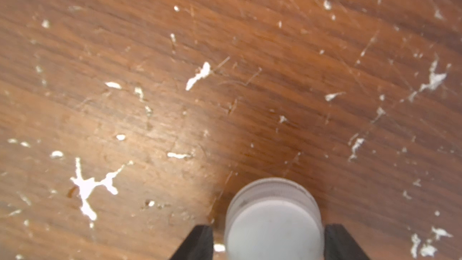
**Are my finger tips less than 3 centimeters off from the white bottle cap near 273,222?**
Yes.

